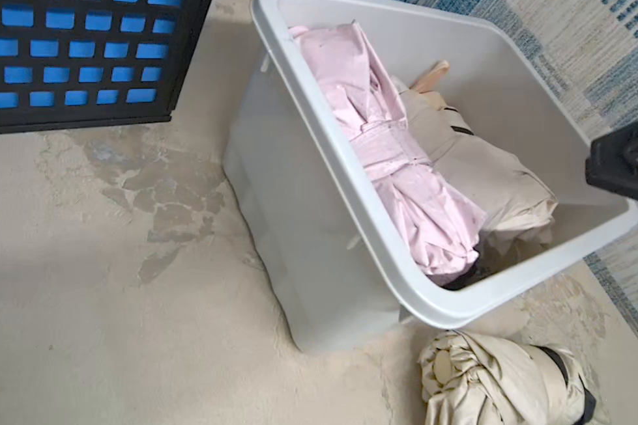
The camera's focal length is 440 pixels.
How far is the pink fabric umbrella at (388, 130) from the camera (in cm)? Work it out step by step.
True span: about 15.8 cm
Edges: (331, 29), (467, 268)
Apparent span = sqrt((467 - 331)^2 + (268 - 29)^2) = 275 px
Depth = focal length * true span / apparent span = 440 * 15.8 / 275 = 25.3 cm
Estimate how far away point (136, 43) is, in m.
0.283
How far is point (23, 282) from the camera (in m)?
0.250
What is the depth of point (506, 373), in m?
0.303
